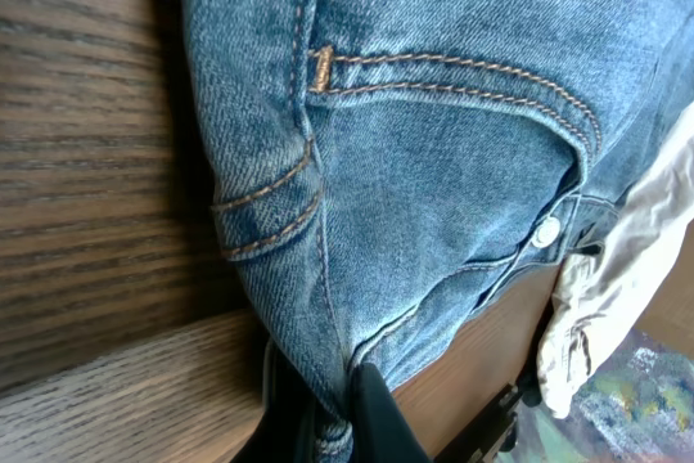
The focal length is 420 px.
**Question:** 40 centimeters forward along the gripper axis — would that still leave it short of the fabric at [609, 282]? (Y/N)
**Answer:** N

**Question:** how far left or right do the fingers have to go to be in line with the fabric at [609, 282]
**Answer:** I'd say 0.27 meters to the right.

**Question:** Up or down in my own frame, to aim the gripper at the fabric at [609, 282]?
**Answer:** The gripper should go down.

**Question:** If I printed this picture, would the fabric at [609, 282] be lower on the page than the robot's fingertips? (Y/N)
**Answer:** N.

